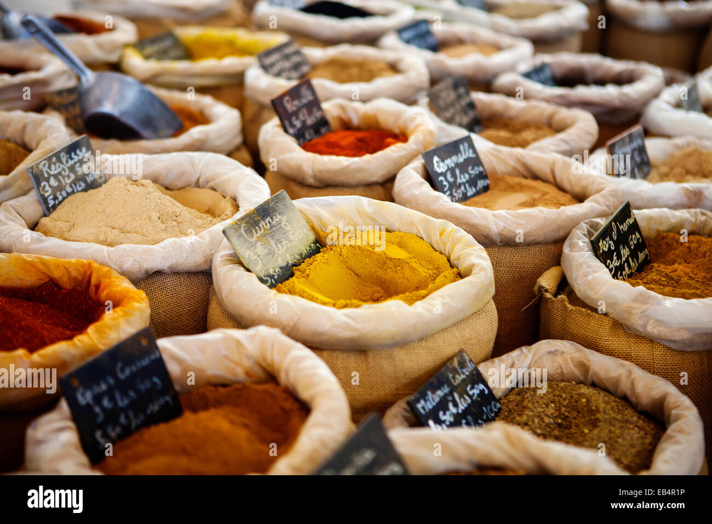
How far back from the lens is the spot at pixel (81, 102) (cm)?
137.5cm

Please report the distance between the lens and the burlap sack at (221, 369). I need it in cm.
86.1cm

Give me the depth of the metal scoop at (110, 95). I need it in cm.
134.9cm

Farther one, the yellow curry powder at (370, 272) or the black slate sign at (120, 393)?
The yellow curry powder

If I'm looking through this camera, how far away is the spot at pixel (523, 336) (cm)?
115.3cm

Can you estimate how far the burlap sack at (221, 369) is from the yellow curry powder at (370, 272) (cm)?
21.7cm

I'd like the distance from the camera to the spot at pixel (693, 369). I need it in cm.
96.5cm

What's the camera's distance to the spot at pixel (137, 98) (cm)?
136.3cm

